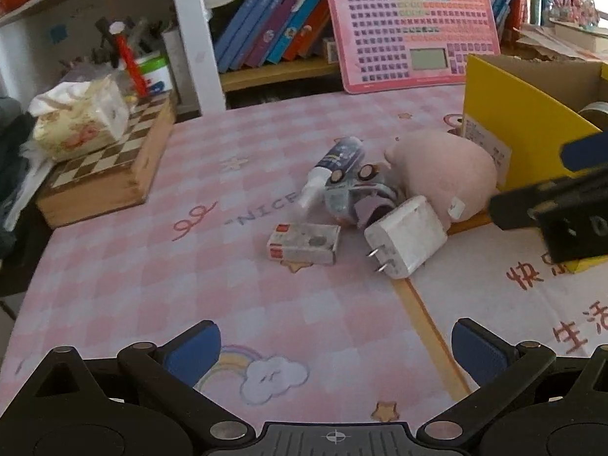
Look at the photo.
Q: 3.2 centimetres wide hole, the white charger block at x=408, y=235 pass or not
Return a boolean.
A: False
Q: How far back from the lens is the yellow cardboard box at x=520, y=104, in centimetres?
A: ~27.9 centimetres.
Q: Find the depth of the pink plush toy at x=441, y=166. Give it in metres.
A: ~0.270 metres.
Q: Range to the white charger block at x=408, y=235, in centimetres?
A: ~25.9 centimetres.
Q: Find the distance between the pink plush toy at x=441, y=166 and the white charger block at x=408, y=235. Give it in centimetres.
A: ~6.1 centimetres.
